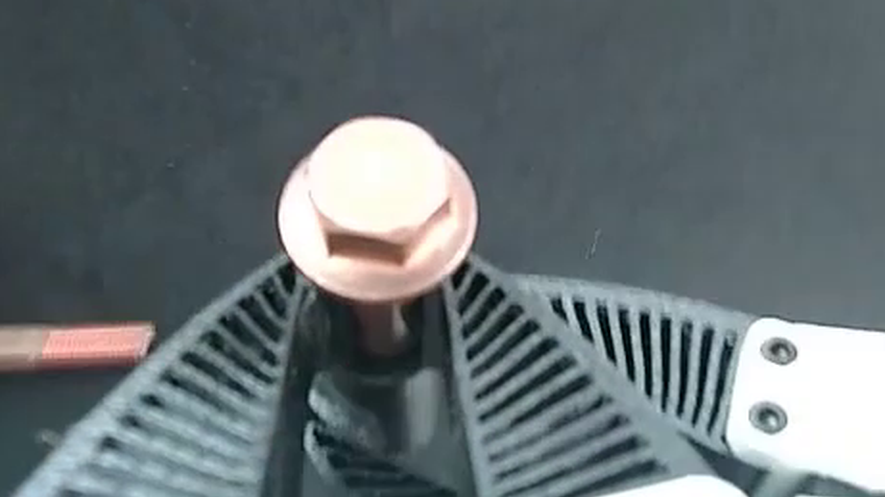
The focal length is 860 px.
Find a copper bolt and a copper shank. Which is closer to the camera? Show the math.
Copper bolt: pixel (379, 206), depth ≈ 10.4 cm
Copper shank: pixel (2, 350), depth ≈ 25.5 cm
Compare the depths: 10.4 < 25.5
Answer: copper bolt
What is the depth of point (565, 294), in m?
0.16
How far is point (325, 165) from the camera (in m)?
0.11
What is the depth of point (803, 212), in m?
0.35
